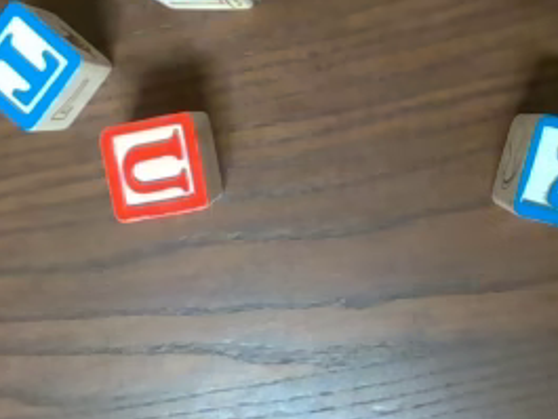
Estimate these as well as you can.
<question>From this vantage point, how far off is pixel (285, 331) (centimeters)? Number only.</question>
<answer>24.4</answer>
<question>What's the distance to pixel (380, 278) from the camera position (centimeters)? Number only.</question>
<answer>23.9</answer>
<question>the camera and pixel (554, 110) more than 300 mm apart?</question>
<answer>No</answer>
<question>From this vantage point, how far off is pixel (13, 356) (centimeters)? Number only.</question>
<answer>25.5</answer>
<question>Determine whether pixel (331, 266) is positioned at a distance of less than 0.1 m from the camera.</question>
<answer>No</answer>
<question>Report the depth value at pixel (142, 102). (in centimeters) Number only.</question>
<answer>23.7</answer>
